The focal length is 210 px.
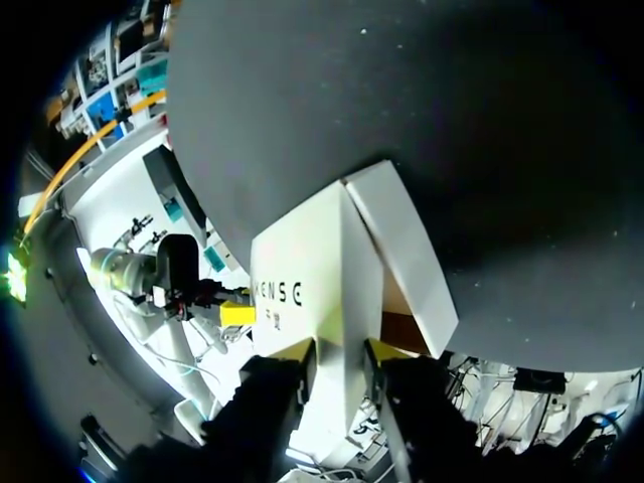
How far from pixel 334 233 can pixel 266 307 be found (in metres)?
0.138

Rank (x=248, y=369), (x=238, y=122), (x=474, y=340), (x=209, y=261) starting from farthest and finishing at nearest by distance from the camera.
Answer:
(x=209, y=261) > (x=238, y=122) > (x=474, y=340) > (x=248, y=369)

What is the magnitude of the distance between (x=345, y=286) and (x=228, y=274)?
3138 millimetres

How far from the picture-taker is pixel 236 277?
2.876 metres

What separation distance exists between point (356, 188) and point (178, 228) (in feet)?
10.601

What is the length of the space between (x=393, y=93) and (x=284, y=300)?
163mm

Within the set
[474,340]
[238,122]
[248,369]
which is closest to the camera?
[248,369]

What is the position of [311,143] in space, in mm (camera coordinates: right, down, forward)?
(-19, -87, 143)

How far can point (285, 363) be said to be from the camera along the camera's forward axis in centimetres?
7.5

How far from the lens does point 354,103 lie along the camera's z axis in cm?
9.9

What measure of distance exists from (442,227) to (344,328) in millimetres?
82

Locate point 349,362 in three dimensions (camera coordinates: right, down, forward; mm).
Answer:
(7, 58, 106)

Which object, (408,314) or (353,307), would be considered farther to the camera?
(408,314)

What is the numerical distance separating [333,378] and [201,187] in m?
0.582

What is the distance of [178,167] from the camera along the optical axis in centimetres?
95.2

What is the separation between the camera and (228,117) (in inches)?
7.35

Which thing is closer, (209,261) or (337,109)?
(337,109)

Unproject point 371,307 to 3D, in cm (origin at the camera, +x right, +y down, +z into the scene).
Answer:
(2.1, 3.0, 12.3)

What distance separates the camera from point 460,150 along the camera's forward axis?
3.15 inches

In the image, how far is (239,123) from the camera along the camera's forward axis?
0.595 feet

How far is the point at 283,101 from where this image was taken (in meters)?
0.128

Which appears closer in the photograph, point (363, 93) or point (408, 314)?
point (363, 93)

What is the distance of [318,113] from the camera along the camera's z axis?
0.391 ft
